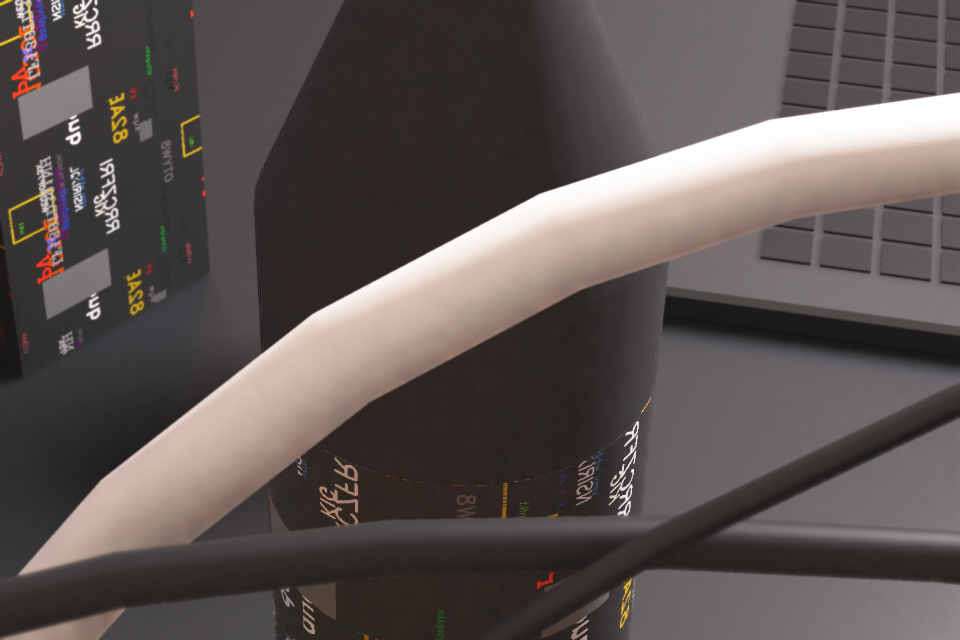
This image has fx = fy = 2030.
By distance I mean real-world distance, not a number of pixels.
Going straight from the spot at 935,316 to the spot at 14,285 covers 27.9 cm.
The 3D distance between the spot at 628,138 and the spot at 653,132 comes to 36.2 cm.
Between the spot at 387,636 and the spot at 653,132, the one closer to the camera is the spot at 387,636.
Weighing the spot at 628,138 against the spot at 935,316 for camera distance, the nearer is the spot at 628,138.
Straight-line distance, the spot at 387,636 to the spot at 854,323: 28.3 cm.
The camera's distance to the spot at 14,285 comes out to 59.0 cm.
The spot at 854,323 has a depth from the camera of 62.8 cm.
